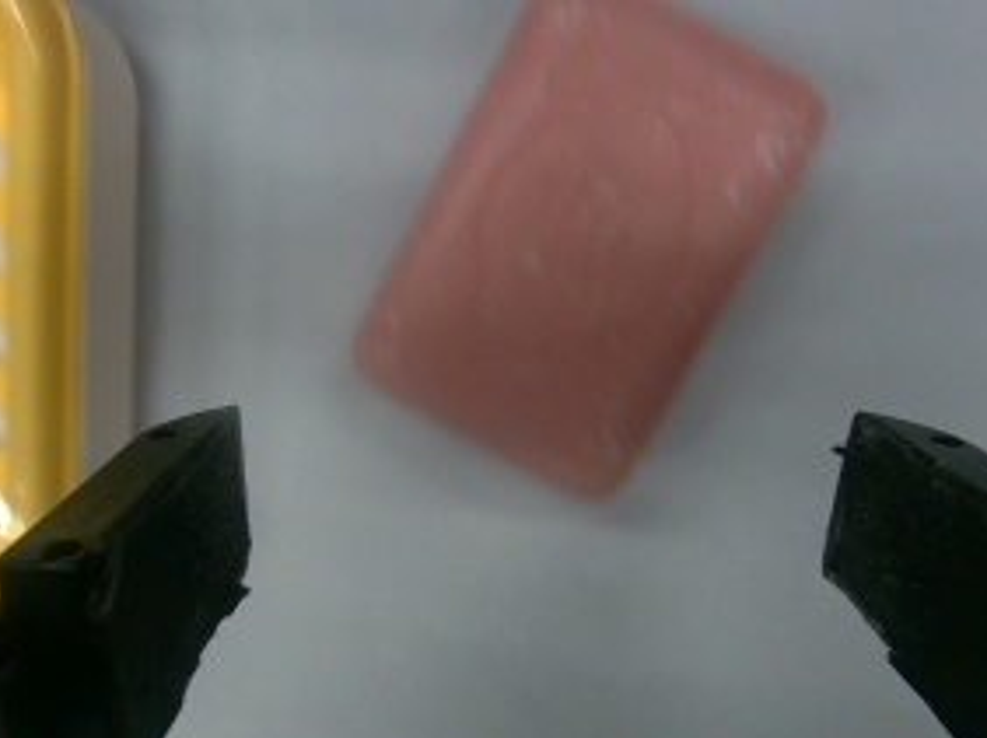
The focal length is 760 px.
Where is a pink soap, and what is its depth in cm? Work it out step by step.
Location: (593, 236)
Edge pixels: (448, 152), (722, 306)
Size in the image = √((722 - 448)² + (306 - 152)²) = 314 px
Real size ≈ 5.1 cm
Distance = focal length · real size / size in the image = 760 · 5.1 / 314 = 12.3 cm
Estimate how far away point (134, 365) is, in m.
0.158
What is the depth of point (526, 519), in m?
0.157
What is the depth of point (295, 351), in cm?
15.6
